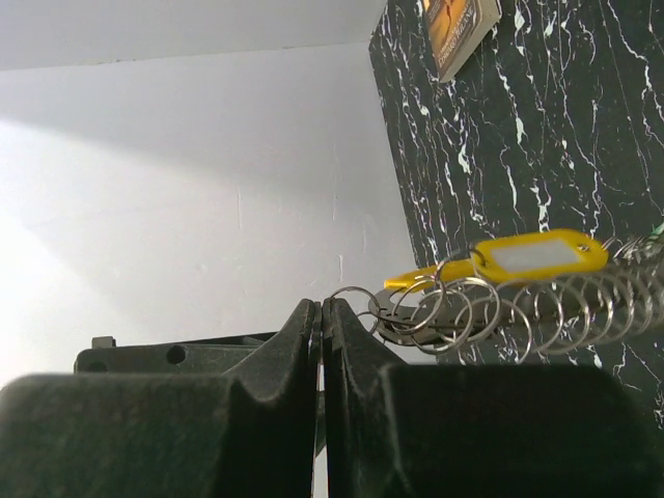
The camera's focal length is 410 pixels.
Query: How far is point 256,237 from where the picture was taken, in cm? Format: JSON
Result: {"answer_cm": 80.5}
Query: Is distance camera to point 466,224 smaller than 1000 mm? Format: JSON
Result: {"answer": true}
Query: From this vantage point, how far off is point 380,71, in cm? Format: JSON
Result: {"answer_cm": 81.8}
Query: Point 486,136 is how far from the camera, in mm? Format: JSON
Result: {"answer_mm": 510}
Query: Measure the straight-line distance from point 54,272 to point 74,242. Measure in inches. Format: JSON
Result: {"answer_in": 2.5}
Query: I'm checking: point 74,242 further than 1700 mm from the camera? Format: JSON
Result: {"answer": false}
